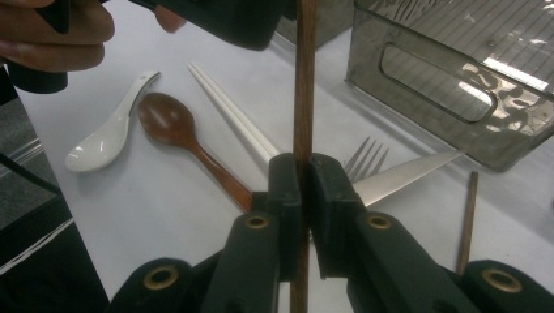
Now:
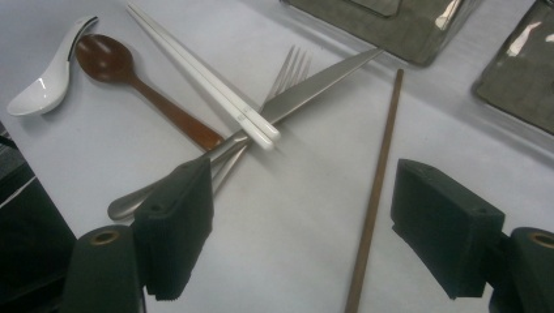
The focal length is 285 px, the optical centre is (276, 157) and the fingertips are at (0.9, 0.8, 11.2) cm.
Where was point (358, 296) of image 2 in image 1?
out of view
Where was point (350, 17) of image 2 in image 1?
[424, 112]
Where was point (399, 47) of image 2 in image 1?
[475, 150]
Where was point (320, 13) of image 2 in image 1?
[390, 101]
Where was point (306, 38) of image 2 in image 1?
[373, 124]
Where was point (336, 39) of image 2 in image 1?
[404, 129]
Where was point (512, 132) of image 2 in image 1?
out of view
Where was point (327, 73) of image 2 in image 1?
[403, 170]
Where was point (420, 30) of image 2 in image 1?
[502, 139]
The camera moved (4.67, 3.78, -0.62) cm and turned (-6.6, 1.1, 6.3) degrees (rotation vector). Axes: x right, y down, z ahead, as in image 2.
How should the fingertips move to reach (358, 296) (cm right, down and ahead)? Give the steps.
In image 1: out of view, so can't triangulate
Estimated depth ≈ 16.3 cm
Right of the camera ≈ 4.7 cm
Down from the camera ≈ 8.1 cm
Offset = (right, down, depth) - fingertips = (4.7, 8.1, 16.3) - (0.9, 0.8, 11.2) = (3.8, 7.3, 5.1) cm
Between the fingers? no
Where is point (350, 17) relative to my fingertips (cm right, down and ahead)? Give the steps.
In image 1: (424, 112)
Lens distortion: small
Without the rotation = (424, 112) rotated by (6.6, -1.1, -6.3) degrees = (413, 62)
Shift in x = 413 - 350 = 63 px
Pixels from centre = 413 - 276 = 137 px
Depth = (focal length × move right - pixels from centre × move ahead) / shift = (285 × 4.67 - 137 × (-0.62)) / 63 = (1330.95 - (-84.94)) / 63 = 1415.89 / 63 = 22.5 cm
Right of the camera = (x - centre x) × depth / focal length = (350 - 276) × 22.5 / 285 = 5.8 cm
Down from the camera = (y - centre y) × depth / focal length = (17 - 157) × 22.5 / 285 = -11.1 cm
Offset = (right, down, depth) - fingertips = (5.8, -11.1, 22.5) - (0.9, 0.8, 11.2) = (4.9, -11.9, 11.3) cm
Between the fingers? no
